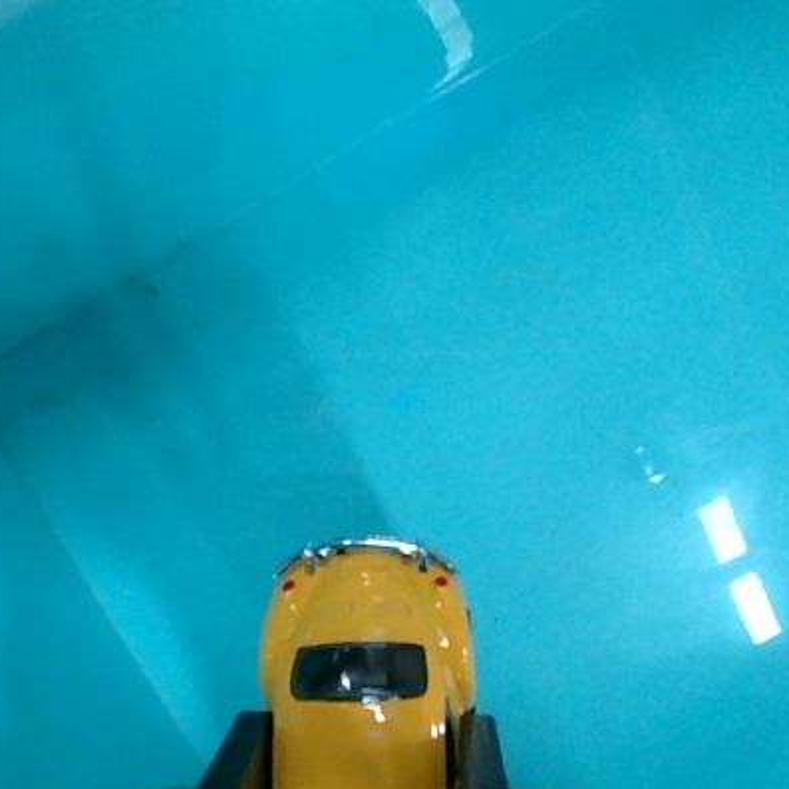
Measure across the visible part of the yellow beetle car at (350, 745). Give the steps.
Physical span ≈ 3.5 cm
Edge pixels: (275, 745), (454, 745)
Span in pixels = 454 − 275 = 179 px
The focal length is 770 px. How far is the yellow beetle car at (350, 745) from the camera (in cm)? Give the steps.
Depth = focal length × physical span ÷ span in pixels = 770 × 3.5 ÷ 179 = 15.1 cm
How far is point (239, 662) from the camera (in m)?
0.214
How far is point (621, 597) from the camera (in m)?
0.212
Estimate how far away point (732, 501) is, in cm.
20.9
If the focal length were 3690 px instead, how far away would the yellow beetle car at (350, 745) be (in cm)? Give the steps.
Depth = focal length × physical span ÷ span in pixels = 3690 × 3.5 ÷ 179 = 72.2 cm
